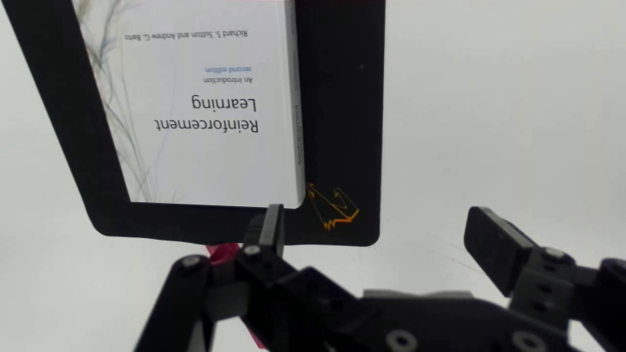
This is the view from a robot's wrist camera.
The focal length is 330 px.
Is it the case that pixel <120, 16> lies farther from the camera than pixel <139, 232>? No.
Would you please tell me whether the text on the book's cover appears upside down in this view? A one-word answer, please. Yes
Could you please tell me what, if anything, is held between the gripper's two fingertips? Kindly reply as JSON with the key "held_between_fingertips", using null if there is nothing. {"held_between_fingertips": null}
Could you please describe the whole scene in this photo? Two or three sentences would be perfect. A white book titled "Reinforcement Learning" appears upside down on a black mat with rounded corners and an orange design near one corner. The mat is on a plain white surface. The dark jaws of a gripper reach in from the bottom of the view, with something pinkish-red partly visible by the left one.
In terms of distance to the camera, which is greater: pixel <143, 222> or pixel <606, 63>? When pixel <143, 222> and pixel <606, 63> are compared by camera distance, the farther is pixel <143, 222>.
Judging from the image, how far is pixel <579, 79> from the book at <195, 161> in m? The segment joining pixel <579, 79> and the book at <195, 161> has a length of 0.347 meters.
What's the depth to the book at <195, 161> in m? The camera sees the book at <195, 161> at a depth of 0.326 meters.
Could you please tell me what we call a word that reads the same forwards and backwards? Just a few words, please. A palindrome
